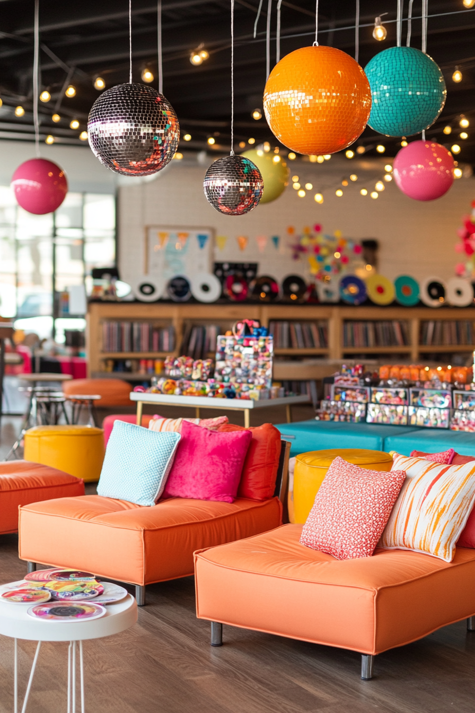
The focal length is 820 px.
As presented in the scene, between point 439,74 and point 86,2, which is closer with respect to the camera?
point 439,74

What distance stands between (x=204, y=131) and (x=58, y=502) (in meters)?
7.06

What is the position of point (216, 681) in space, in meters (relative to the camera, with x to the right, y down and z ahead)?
(-0.08, 1.22, 3.09)

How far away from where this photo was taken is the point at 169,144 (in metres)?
3.79

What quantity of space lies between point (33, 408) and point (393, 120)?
5754 millimetres

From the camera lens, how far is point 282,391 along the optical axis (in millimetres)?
6559

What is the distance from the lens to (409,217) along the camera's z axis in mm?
13625

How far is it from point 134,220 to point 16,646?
1065cm

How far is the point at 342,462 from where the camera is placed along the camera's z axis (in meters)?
3.83

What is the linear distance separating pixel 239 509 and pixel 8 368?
1093 centimetres

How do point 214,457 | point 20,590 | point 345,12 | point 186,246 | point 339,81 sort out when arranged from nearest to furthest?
1. point 20,590
2. point 339,81
3. point 214,457
4. point 345,12
5. point 186,246

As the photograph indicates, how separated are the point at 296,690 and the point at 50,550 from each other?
1.67m

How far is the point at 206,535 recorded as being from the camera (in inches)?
162

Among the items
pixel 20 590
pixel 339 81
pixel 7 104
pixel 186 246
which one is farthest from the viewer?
pixel 186 246

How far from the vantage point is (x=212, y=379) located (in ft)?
21.9

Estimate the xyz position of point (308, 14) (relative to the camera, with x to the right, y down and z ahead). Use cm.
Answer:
(63, -302, 724)

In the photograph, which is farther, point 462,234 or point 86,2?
point 462,234

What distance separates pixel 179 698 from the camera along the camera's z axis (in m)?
2.95

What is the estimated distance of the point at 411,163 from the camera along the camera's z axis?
20.1 ft

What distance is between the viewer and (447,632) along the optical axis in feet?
12.1

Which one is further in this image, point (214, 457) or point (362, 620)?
point (214, 457)

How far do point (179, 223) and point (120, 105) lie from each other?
9.08m

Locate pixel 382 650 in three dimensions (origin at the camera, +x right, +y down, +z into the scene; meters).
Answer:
(0.55, 1.11, 3.10)
